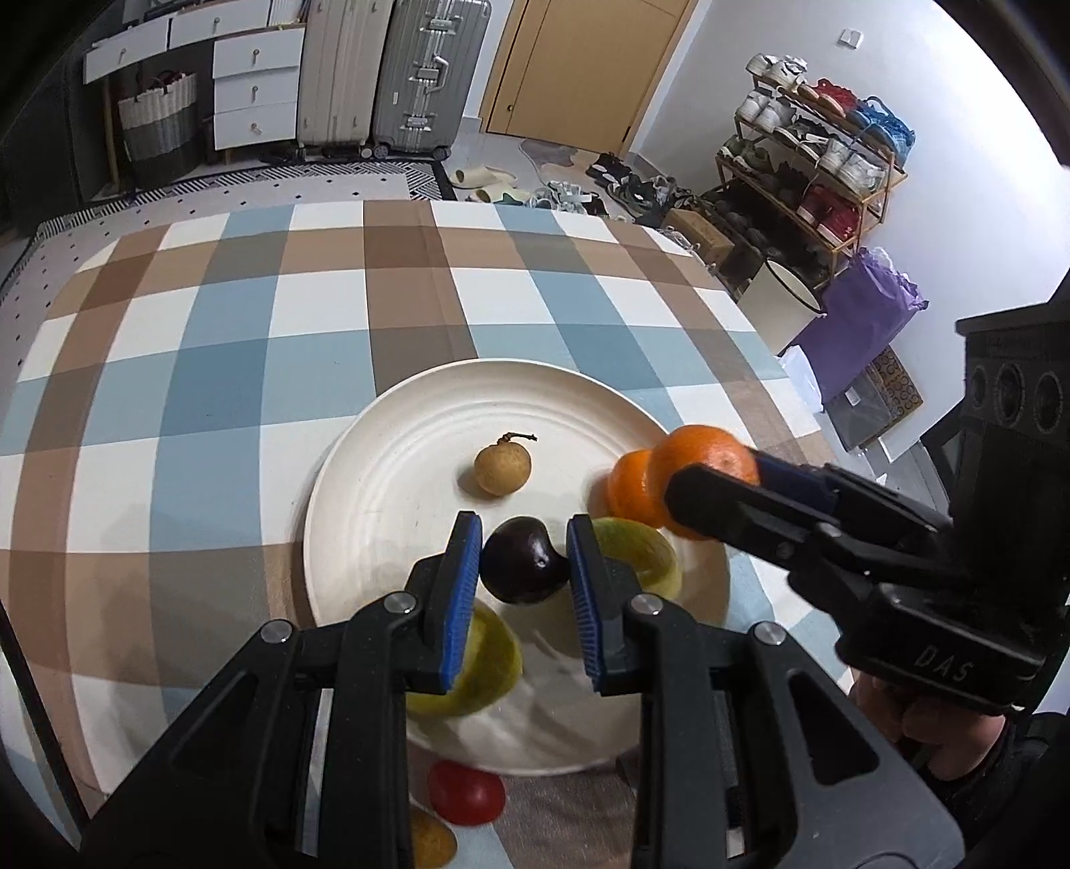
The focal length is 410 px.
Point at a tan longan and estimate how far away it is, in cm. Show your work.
Position in the image: (502, 462)
Edges: (475, 459), (531, 469)
Size in pixels = sqrt((531 - 475)**2 + (469 - 459)**2) = 57 px
Real size ~ 3.2 cm
Distance = focal length * real size / size in pixels = 410 * 3.2 / 57 = 23.0 cm
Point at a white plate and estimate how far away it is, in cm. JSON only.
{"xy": [400, 455], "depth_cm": 23.2}
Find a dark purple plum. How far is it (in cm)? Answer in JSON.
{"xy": [521, 561], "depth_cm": 12.1}
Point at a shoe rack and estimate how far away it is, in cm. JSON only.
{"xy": [816, 159], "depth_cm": 112.0}
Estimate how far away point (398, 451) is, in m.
0.23
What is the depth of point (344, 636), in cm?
6.6
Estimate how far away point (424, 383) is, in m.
0.24
